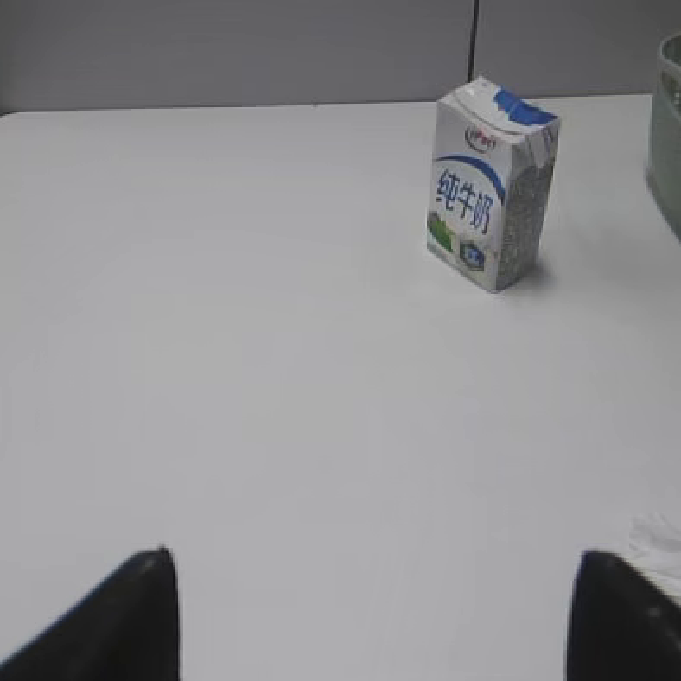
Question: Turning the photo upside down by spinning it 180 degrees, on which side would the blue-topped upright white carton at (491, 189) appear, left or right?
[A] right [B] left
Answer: [B] left

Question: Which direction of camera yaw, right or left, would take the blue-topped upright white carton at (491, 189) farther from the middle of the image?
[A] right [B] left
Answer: [B] left

